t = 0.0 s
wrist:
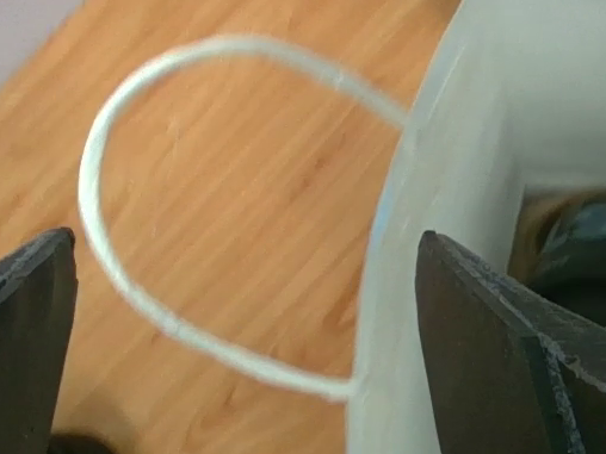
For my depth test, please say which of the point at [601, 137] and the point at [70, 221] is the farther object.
I think the point at [70, 221].

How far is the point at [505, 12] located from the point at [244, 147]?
0.301 meters

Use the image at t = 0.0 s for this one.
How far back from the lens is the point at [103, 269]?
0.547 meters.

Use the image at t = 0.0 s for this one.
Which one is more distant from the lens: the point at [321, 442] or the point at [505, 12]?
The point at [321, 442] sits farther back.

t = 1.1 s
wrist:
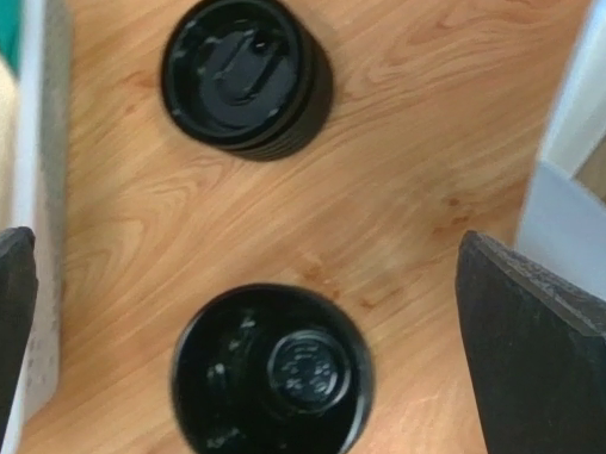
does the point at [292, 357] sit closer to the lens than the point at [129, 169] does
Yes

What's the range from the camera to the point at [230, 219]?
Approximately 0.493 meters.

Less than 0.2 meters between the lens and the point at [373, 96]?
No

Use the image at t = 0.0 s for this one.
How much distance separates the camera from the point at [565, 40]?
About 0.280 meters from the camera.

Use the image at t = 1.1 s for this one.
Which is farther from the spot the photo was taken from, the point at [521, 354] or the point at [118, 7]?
The point at [118, 7] is further.

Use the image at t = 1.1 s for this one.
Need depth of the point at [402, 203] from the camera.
Depth: 0.469 meters.

